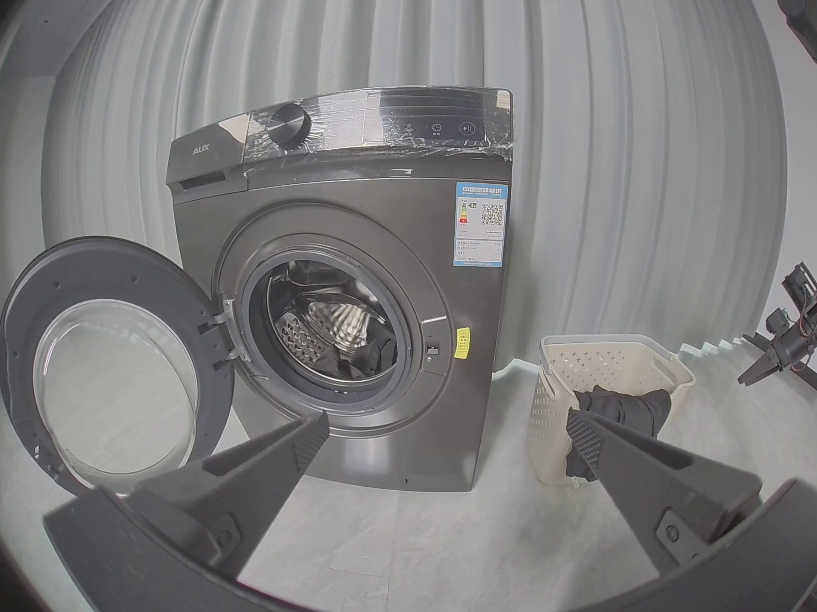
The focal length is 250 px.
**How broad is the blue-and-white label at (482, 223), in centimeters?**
roughly 6.6cm

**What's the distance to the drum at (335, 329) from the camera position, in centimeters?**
71.0cm or so.

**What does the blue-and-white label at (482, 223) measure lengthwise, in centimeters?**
11.0cm or so.

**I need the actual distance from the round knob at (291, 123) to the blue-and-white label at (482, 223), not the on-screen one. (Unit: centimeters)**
I'd say 28.9cm.

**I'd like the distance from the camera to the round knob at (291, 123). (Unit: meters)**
The camera is 0.262m from the round knob at (291, 123).

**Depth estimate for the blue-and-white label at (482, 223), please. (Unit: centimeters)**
32.1cm or so.

